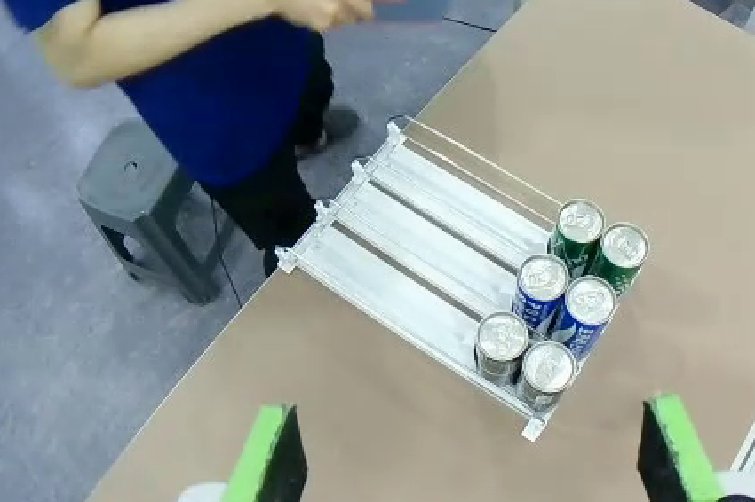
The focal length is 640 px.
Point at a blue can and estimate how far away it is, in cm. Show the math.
Location: (544, 275)
Edges: (517, 287), (562, 300)
Apparent size = √((562 − 517)² + (300 − 287)²) = 47 px
Real size ≈ 4.5 cm
Distance from the camera = focal length × real size ÷ apparent size = 640 × 4.5 ÷ 47 = 61.3 cm
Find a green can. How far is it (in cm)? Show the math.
Location: (622, 252)
Edges: (599, 246), (640, 267)
Apparent size = √((640 − 599)² + (267 − 246)²) = 46 px
Real size ≈ 4.8 cm
Distance from the camera = focal length × real size ÷ apparent size = 640 × 4.8 ÷ 46 = 66.8 cm
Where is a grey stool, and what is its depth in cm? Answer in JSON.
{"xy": [134, 190], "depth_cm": 136.0}
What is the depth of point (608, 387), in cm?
72.0
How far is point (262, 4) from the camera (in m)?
0.606
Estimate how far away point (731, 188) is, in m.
0.845
